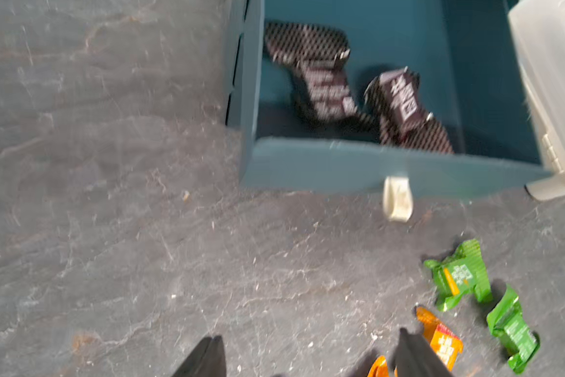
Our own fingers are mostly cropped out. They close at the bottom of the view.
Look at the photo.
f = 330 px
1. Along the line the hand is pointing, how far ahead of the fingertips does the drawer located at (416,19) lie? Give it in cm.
Something like 25.3cm.
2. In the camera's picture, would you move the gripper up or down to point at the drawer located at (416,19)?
Up, in its own frame.
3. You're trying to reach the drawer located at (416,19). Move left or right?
Looks like right.
